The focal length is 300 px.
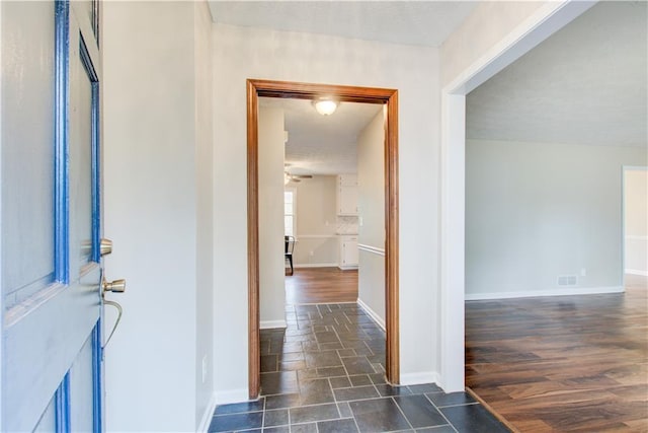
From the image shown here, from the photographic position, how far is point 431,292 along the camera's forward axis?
2.21 m

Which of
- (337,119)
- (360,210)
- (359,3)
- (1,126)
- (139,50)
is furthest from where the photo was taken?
(360,210)

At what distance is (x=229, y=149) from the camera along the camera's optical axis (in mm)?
1968

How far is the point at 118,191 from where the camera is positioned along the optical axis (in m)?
1.44

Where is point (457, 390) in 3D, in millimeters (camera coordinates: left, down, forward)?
(-932, 1219, 2074)

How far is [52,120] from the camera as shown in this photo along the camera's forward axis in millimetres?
520

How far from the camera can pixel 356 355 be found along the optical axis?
105 inches

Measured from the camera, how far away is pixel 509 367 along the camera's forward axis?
244 centimetres

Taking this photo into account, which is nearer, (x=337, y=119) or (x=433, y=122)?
(x=433, y=122)

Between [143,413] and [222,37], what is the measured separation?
2218mm

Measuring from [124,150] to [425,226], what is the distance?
1931 mm

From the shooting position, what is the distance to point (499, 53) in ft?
5.22

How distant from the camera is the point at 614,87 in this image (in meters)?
2.89

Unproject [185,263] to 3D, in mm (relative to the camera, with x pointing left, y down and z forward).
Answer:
(696, 235, 1493)

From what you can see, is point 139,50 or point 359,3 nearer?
point 139,50

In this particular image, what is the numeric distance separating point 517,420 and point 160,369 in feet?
6.79

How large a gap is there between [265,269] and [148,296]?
196 cm

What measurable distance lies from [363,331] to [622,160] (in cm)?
534

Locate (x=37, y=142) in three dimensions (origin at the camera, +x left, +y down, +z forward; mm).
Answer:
(456, -118, 473)

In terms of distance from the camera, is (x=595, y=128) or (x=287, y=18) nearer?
(x=287, y=18)

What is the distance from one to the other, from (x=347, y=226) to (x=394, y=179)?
19.7 feet

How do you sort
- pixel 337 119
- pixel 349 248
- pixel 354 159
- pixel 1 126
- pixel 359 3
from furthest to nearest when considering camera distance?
1. pixel 349 248
2. pixel 354 159
3. pixel 337 119
4. pixel 359 3
5. pixel 1 126

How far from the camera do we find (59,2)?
1.78ft
